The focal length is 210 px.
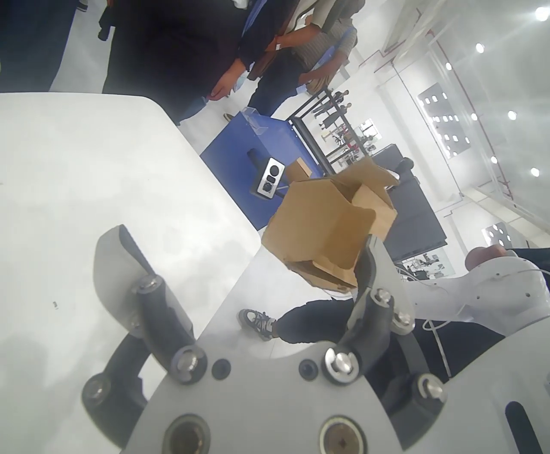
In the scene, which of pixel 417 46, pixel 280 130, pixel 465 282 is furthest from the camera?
pixel 417 46

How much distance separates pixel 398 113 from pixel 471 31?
2122mm

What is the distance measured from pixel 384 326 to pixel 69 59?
207.7cm

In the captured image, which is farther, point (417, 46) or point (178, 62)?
point (417, 46)

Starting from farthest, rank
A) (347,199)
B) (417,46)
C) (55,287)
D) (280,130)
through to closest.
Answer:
(417,46) → (280,130) → (55,287) → (347,199)

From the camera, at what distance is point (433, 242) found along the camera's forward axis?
4.065 m

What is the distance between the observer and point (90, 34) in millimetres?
1416

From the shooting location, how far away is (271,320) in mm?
1344

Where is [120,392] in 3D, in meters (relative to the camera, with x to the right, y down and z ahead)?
(-0.047, 0.053, 0.061)

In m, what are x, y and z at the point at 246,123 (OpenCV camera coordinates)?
(-0.076, -0.373, 0.740)

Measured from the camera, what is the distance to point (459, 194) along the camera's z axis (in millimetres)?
5259

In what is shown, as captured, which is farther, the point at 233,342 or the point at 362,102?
the point at 362,102

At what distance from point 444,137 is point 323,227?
23.112ft

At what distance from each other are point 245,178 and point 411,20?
22.526 ft

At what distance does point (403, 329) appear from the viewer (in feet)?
0.252

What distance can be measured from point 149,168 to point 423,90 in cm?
690.5

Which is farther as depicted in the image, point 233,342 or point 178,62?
point 233,342

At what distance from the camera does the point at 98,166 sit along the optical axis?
0.414 metres

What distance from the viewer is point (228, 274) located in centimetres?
54.6

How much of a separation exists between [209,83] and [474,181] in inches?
281.05

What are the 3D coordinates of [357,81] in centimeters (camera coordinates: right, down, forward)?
(245.1, -393.9, 541.9)

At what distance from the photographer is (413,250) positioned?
4276mm

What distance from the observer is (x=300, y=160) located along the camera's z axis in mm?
798
